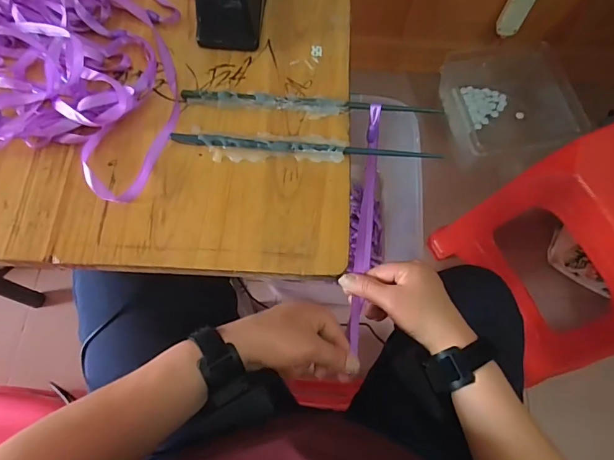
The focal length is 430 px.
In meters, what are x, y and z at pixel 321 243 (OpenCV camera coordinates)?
(0.012, 0.011, 0.349)

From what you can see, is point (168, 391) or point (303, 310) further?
point (303, 310)

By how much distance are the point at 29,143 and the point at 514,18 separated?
119.8 centimetres

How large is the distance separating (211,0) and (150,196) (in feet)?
0.591

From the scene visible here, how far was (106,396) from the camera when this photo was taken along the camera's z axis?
334 millimetres

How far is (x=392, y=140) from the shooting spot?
988mm

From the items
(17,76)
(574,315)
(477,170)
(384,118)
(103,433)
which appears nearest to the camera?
(103,433)

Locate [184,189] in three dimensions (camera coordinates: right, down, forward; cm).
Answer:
(-10.5, -3.5, 36.4)

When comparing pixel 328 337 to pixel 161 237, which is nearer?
pixel 161 237

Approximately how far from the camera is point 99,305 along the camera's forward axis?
1.585 feet

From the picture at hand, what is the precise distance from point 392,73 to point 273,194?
1110 mm

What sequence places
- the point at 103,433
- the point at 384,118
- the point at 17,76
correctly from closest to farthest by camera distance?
the point at 103,433 < the point at 17,76 < the point at 384,118

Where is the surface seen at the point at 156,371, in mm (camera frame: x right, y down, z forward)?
(-125, 119, 356)

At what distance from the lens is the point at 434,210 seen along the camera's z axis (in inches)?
49.96

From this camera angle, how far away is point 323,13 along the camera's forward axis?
0.444 meters

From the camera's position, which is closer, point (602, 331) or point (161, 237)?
point (161, 237)

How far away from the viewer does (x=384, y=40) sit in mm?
1263

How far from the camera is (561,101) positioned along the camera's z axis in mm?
1205

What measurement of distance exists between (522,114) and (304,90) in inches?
43.05

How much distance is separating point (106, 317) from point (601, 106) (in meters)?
1.675

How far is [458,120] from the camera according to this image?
1155mm

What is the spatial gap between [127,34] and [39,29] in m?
0.075

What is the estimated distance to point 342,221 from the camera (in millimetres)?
358
